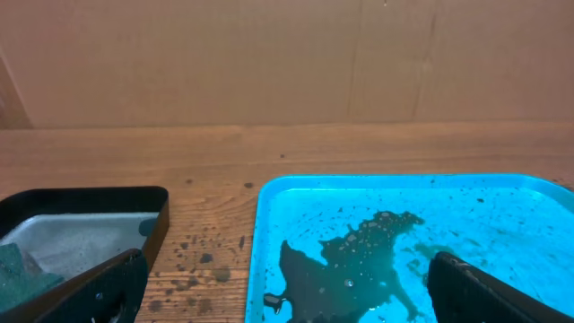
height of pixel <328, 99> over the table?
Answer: around 0.051 m
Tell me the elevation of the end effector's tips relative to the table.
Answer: around 0.164 m
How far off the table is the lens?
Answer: around 0.241 m
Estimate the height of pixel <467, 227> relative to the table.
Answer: around 0.000 m
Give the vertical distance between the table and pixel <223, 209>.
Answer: around 0.000 m
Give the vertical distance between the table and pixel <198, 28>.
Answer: around 0.189 m
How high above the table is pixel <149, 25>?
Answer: around 0.194 m
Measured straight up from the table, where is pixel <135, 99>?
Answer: around 0.057 m
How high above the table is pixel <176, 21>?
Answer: around 0.201 m
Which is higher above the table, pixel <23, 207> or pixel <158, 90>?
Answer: pixel <158, 90>
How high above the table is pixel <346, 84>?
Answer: around 0.083 m
